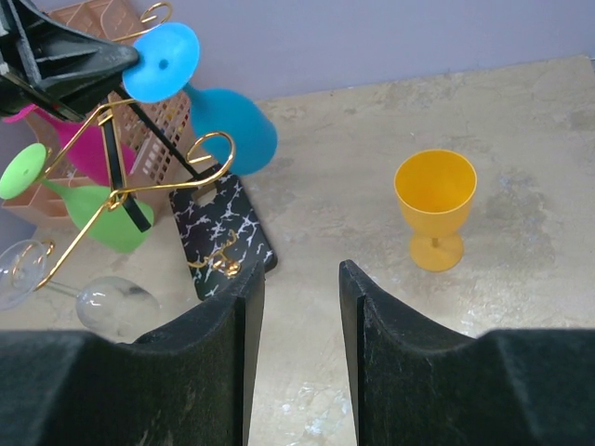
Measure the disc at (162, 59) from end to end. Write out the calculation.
Physical span ≈ 7.3 cm
Edge pixels: (147, 102), (177, 23)
Span in the image = √((177 - 147)² + (102 - 23)²) = 85 px
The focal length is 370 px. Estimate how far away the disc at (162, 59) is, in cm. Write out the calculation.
Distance = focal length × physical span / span in the image = 370 × 7.3 / 85 = 31.8 cm
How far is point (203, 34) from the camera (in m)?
0.701
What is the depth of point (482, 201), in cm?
53.6
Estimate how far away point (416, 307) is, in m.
0.490
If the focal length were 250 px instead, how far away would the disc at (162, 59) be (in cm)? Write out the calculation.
Distance = focal length × physical span / span in the image = 250 × 7.3 / 85 = 21.5 cm
